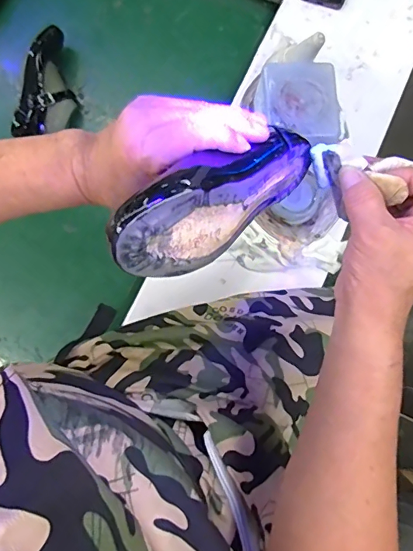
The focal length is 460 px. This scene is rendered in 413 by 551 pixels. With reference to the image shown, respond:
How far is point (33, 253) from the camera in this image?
77.4 cm

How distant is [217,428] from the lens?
1.508 feet

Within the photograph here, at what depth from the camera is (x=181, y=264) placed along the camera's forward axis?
1.021 ft

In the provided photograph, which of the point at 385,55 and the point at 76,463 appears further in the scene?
the point at 385,55

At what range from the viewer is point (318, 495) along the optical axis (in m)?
0.343

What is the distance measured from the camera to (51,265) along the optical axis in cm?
76.2

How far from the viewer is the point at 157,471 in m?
0.327

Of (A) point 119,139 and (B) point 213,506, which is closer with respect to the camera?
(A) point 119,139

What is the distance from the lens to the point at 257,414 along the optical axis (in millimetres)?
510

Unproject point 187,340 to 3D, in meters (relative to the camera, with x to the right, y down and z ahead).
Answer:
(-0.021, 0.072, 0.519)

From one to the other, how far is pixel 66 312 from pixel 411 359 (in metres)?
1.116

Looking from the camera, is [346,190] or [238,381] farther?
[238,381]

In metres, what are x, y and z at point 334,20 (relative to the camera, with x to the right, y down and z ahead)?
(0.214, -0.427, 0.744)

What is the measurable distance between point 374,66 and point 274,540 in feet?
2.298

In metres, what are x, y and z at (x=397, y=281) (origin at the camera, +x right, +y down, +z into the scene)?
(0.132, 0.004, 0.315)

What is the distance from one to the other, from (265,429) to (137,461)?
0.208 m

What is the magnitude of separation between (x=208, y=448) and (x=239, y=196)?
25.1cm

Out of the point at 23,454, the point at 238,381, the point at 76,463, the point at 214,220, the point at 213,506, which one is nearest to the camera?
the point at 23,454

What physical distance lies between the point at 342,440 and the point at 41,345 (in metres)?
0.515

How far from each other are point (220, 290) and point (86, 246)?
0.767 feet

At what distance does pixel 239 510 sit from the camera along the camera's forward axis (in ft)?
1.433

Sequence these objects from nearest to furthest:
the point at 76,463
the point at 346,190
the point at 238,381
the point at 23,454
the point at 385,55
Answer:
the point at 23,454 → the point at 76,463 → the point at 346,190 → the point at 238,381 → the point at 385,55

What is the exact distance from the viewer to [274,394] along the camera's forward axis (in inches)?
21.28
